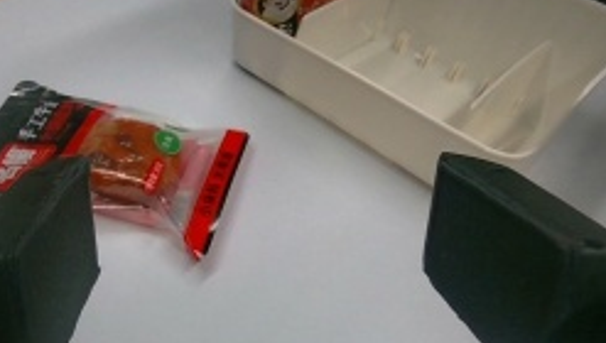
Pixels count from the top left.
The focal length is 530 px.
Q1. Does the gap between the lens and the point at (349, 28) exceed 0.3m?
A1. yep

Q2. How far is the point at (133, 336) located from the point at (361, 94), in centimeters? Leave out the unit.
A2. 20

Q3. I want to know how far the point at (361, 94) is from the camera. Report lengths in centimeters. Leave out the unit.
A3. 34

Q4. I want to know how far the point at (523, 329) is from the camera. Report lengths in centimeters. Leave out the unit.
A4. 9

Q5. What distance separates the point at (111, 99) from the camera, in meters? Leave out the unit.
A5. 0.35

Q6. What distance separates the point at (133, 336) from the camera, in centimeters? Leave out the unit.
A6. 24

